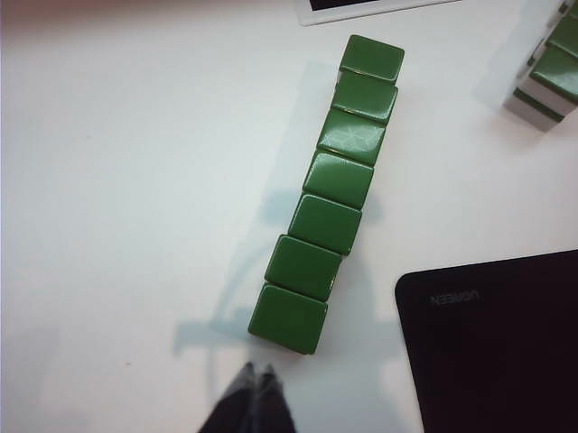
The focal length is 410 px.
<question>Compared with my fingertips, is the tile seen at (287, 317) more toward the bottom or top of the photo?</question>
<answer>top</answer>
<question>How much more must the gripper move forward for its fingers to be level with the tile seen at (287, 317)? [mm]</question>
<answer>129</answer>
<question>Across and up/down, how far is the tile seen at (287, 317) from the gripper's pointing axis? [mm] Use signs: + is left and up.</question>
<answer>[-2, -100]</answer>
